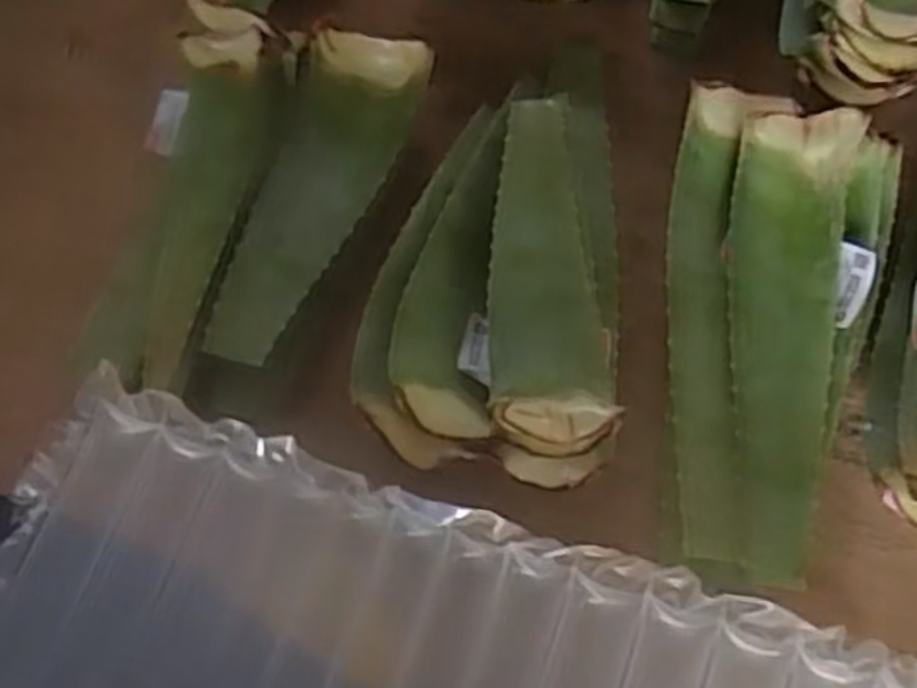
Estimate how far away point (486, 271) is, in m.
0.821
